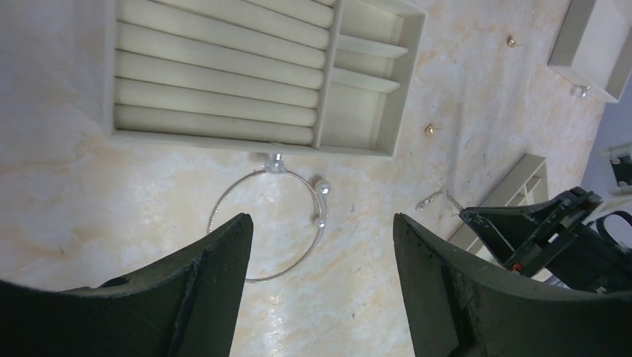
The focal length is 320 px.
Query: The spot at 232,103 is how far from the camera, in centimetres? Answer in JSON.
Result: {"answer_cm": 22.0}
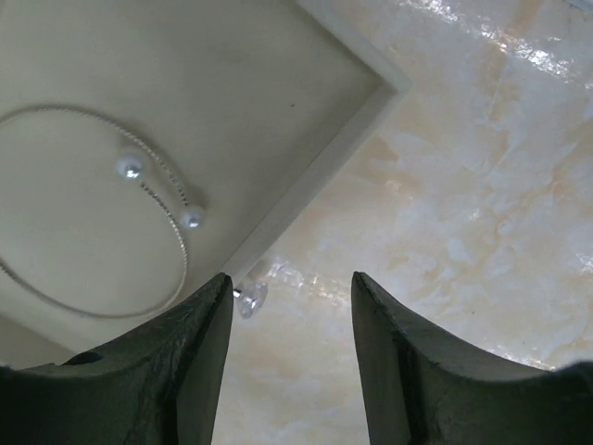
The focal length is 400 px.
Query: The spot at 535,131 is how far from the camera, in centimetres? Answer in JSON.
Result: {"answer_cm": 15.4}
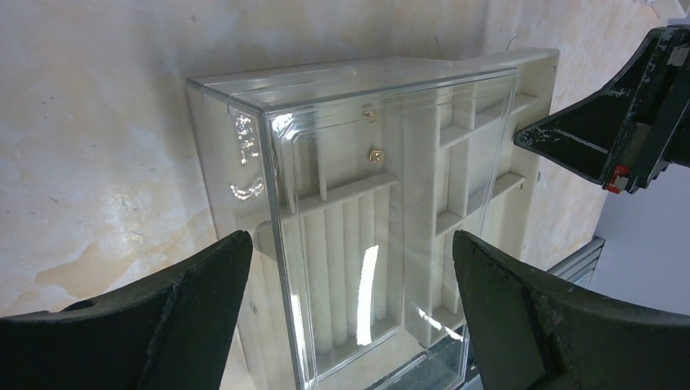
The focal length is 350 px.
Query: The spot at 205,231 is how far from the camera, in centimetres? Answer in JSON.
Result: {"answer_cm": 21.7}
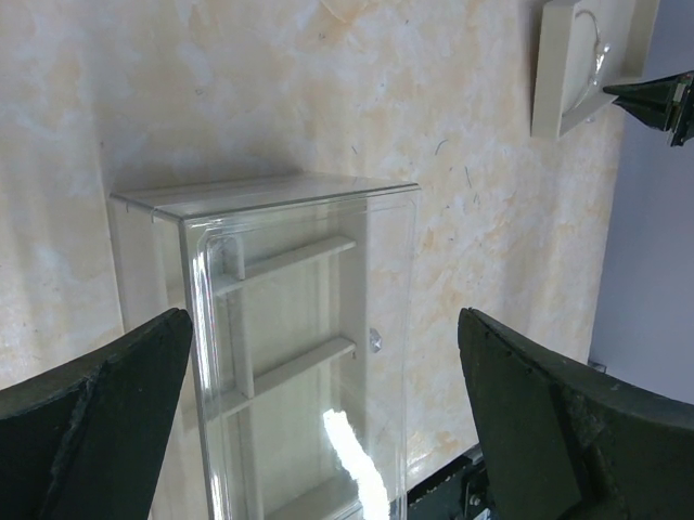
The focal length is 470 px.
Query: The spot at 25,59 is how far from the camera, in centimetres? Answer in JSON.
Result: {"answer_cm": 21.1}
